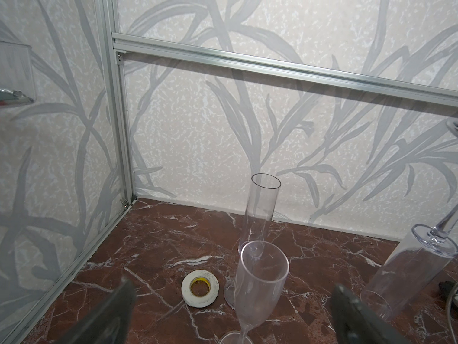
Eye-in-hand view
### Which side would I find the white tape roll on relative to my fingers, left or right?
Left

### Along the direction of approach, how far does the white tape roll lie ahead of the tips?
Around 23.8 cm

